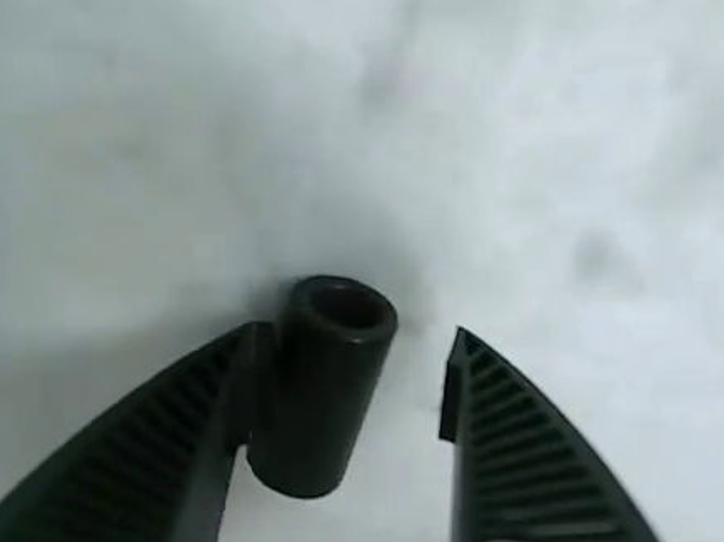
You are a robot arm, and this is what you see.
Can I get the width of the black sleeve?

1.6 centimeters

